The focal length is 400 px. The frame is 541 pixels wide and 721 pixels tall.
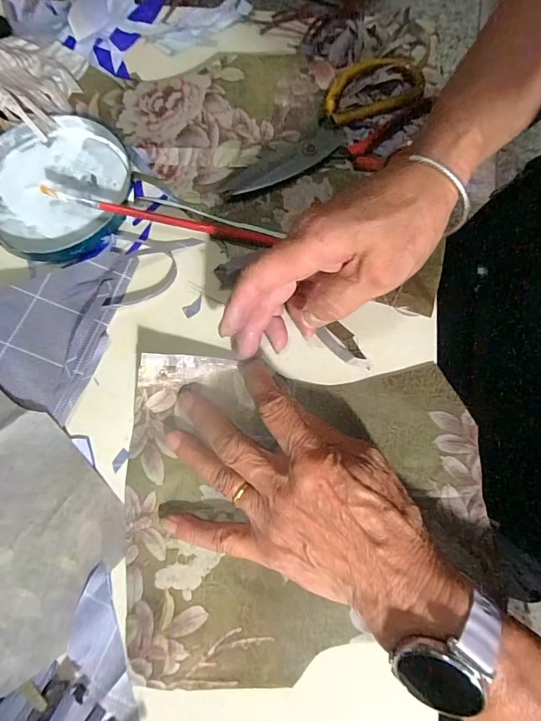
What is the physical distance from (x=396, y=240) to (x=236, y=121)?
0.677 feet

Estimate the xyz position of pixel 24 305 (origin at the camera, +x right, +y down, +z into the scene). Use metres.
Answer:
(-0.182, -0.040, 0.284)

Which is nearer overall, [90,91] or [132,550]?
[132,550]

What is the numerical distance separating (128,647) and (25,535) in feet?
0.312

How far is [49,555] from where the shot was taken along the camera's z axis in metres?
0.246

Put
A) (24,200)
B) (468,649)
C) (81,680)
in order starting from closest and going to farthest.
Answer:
(468,649), (81,680), (24,200)

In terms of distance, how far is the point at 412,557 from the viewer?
212 millimetres

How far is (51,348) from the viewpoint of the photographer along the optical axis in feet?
0.921

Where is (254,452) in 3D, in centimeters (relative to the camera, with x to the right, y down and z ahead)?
(-1.0, 5.7, 24.2)

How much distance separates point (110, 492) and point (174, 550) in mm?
58

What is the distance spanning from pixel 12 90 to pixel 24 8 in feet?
0.478

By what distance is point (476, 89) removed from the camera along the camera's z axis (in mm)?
230

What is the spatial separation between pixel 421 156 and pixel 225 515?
0.806ft

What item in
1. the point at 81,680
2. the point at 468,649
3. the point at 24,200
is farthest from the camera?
the point at 24,200

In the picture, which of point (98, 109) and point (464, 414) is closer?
point (464, 414)

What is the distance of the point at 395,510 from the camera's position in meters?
0.221

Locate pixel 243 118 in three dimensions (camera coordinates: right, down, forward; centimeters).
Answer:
(-2.3, -20.6, 33.7)

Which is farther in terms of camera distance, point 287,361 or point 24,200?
point 24,200

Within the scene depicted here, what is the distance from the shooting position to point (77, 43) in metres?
0.358

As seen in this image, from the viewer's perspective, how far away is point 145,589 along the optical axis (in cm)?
24.5

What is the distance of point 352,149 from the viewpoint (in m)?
0.333

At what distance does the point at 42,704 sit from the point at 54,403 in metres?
0.177

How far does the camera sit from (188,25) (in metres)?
0.373
